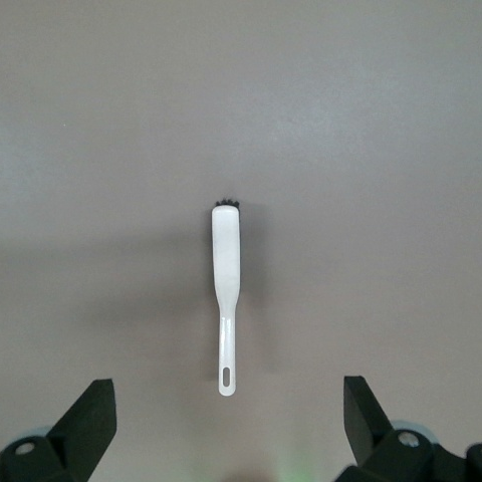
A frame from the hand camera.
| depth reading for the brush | 56 centimetres |
